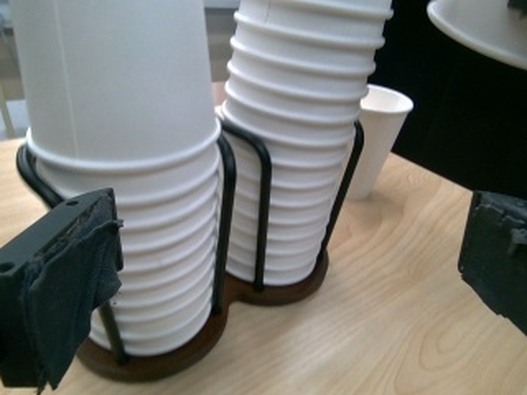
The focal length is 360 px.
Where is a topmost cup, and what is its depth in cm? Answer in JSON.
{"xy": [116, 68], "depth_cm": 12.5}
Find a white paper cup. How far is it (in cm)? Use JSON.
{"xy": [382, 96], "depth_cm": 39.1}
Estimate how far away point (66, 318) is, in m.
0.070
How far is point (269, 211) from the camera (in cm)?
22.8
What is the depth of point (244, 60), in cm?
19.5
